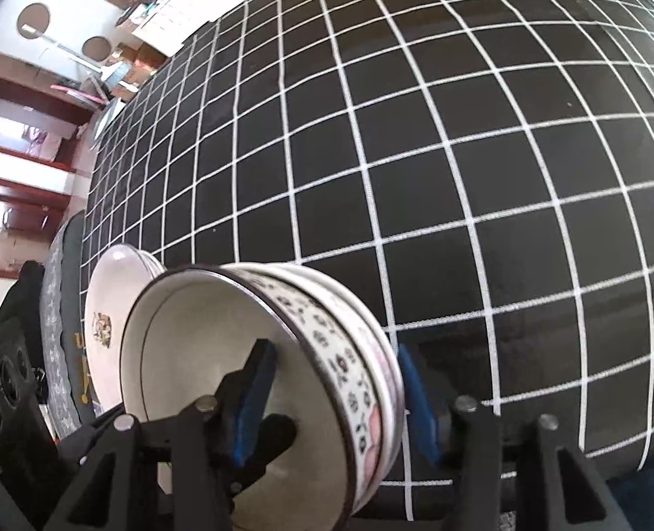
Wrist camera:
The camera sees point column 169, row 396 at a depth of 127 millimetres.
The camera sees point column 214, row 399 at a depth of 76 millimetres.
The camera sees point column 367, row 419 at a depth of 81 millimetres.
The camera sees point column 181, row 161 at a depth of 271 millimetres.
